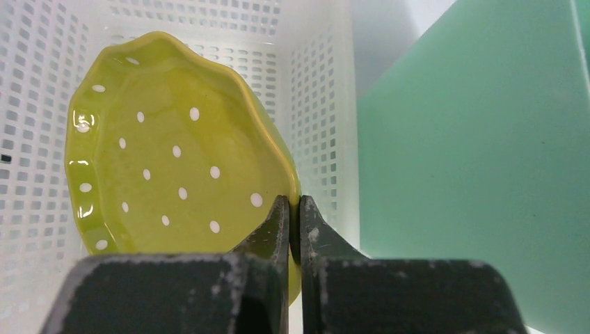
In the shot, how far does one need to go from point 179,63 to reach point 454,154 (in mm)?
168

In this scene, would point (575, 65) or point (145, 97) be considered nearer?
point (575, 65)

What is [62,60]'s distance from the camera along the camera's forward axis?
25.1cm

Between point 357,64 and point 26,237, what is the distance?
365 mm

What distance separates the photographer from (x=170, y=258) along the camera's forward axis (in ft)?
0.113

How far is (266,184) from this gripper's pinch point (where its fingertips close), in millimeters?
22

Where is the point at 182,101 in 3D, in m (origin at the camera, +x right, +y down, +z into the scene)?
(-0.070, -0.041, 0.183)

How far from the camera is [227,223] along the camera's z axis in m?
0.174

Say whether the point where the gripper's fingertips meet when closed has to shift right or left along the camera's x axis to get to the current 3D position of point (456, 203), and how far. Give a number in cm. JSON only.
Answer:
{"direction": "right", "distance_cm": 9.1}

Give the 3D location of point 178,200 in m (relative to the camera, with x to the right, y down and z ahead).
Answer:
(-0.075, 0.020, 0.188)

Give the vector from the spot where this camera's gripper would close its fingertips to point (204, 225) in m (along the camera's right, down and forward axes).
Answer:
(-0.056, 0.018, 0.031)

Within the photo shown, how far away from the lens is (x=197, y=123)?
7.07 inches

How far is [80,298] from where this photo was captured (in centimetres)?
3.2

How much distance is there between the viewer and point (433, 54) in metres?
0.176

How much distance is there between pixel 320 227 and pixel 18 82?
0.811ft

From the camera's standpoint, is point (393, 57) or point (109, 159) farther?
point (393, 57)

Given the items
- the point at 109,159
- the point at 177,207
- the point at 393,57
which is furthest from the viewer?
the point at 393,57

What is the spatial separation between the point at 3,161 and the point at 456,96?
0.294 meters

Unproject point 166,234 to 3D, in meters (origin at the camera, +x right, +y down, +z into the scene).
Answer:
(-0.084, 0.043, 0.192)

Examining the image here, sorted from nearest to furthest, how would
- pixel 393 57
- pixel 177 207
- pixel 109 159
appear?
pixel 177 207 → pixel 109 159 → pixel 393 57

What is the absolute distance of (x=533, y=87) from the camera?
0.117 metres

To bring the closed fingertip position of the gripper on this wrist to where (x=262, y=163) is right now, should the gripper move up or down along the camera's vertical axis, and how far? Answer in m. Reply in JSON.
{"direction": "up", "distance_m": 0.020}

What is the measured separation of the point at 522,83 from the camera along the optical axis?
12.1 centimetres

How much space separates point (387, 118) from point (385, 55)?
0.192m

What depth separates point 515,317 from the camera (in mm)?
31

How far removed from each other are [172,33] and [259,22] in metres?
0.094

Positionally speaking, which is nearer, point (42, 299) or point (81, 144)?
point (81, 144)
